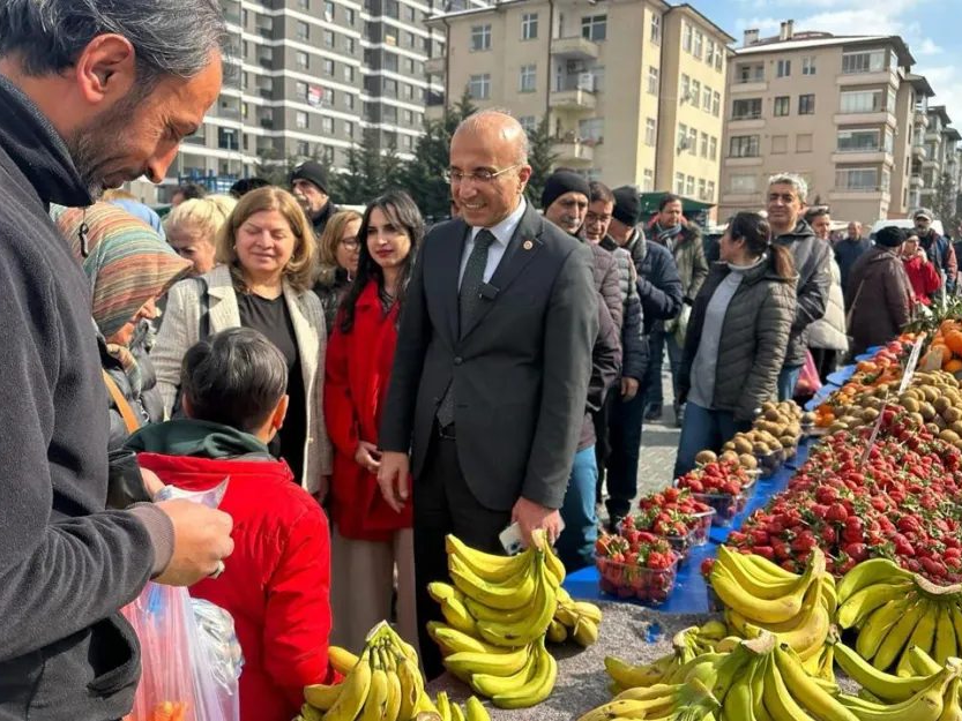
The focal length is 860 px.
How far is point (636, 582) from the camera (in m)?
2.70
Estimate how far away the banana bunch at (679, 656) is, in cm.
195.9
